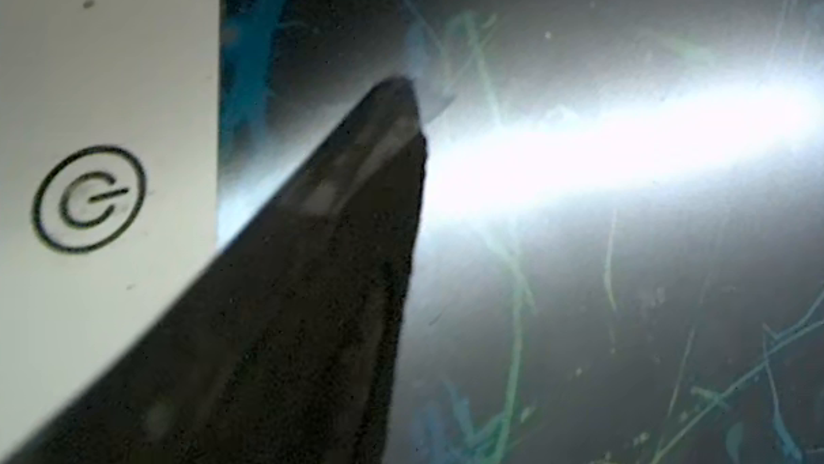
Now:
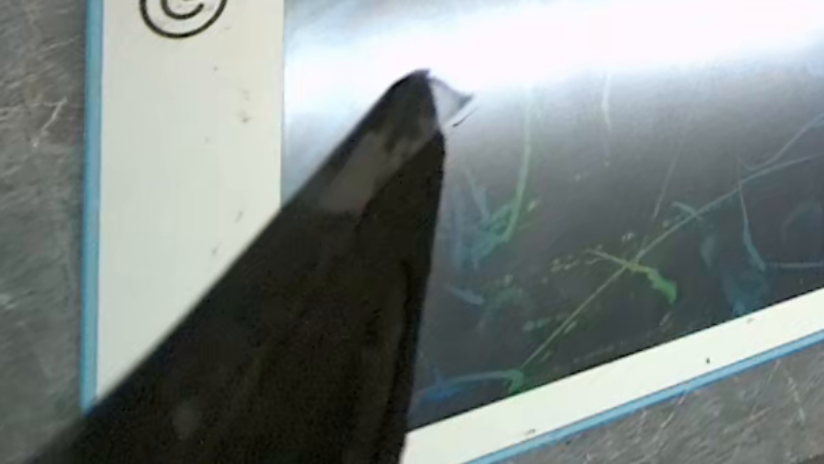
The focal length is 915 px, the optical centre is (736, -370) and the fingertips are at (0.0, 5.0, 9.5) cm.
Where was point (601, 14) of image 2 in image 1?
[598, 166]
